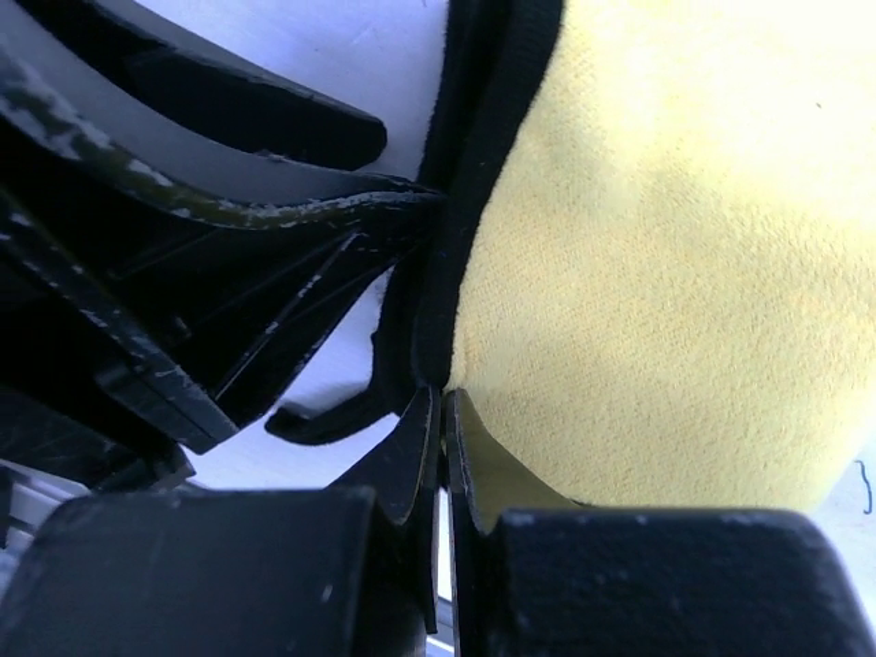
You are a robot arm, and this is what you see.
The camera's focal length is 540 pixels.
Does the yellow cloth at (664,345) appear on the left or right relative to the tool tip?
right
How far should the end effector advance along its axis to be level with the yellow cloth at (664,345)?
1.2 centimetres
